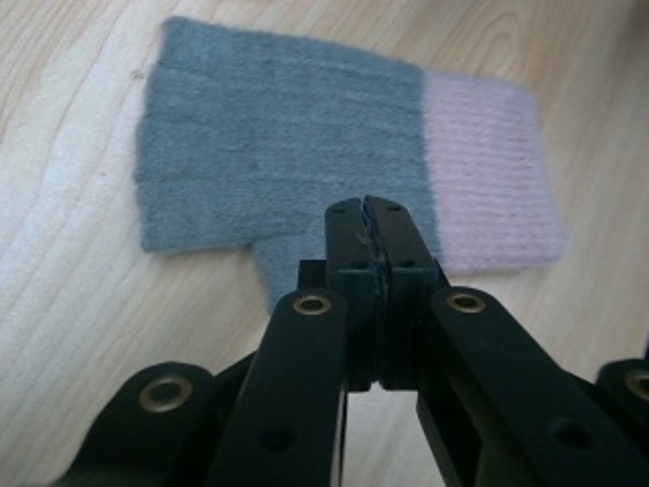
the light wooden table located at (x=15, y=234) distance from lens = 144 mm
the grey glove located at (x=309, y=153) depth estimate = 161 mm
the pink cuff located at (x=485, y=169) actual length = 79 mm
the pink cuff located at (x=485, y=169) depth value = 173 mm
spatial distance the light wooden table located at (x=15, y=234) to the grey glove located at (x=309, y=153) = 102 mm
